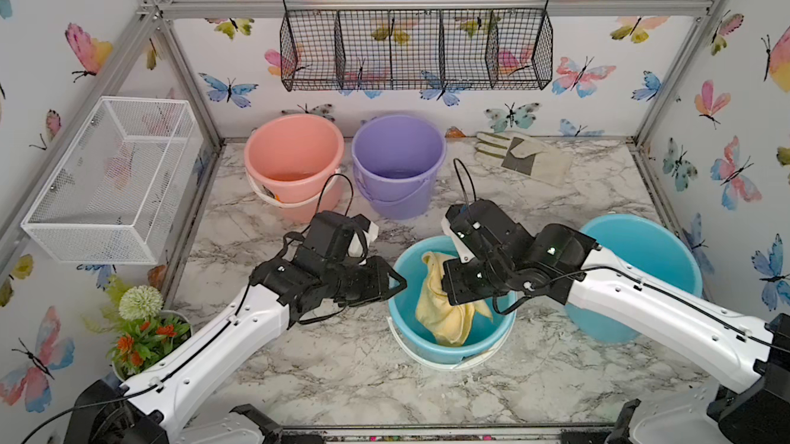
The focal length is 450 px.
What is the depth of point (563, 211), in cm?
108.3
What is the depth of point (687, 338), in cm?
44.5
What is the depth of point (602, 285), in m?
0.481
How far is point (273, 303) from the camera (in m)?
0.537
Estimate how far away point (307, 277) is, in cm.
58.2
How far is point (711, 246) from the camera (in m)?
1.022
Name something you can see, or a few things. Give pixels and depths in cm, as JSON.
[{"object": "purple plastic bucket", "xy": [397, 176], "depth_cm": 91.6}, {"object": "pink plastic bucket", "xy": [297, 159], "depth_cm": 95.8}, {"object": "grey white folded cloth", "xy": [525, 152], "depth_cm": 119.7}]
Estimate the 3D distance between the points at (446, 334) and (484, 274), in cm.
17.0
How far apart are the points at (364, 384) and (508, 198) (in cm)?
54.8
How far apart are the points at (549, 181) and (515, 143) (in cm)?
13.8
